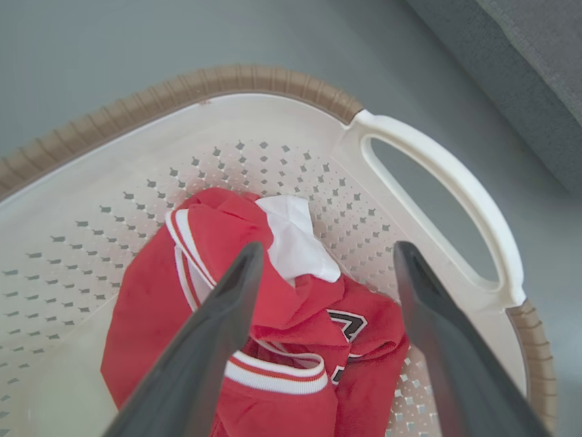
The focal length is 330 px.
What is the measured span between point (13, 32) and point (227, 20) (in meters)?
0.166

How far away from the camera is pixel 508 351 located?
138mm

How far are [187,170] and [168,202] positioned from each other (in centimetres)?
2.6

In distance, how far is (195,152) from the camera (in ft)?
0.603

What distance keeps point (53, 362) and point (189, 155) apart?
0.180 m

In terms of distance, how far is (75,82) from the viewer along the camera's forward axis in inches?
10.67

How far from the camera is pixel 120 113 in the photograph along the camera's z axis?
140mm

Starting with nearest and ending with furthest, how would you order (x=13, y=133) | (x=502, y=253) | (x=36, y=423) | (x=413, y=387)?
(x=502, y=253) → (x=413, y=387) → (x=36, y=423) → (x=13, y=133)

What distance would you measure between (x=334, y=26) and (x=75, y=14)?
8.82 inches

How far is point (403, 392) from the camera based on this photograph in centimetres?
19.8

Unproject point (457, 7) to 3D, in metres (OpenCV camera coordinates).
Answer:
(0.130, -0.166, 0.247)

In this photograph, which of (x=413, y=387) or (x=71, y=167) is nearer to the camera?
(x=71, y=167)

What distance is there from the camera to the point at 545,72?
0.215m

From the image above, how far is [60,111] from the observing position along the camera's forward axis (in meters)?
0.264

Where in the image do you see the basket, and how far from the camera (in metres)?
(28, 253), 0.162 metres

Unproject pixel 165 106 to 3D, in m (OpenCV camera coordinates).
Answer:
(-0.053, -0.048, 0.149)

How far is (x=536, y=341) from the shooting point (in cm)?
12.8

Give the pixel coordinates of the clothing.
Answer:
(143, 335)

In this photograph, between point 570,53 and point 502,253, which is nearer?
point 502,253
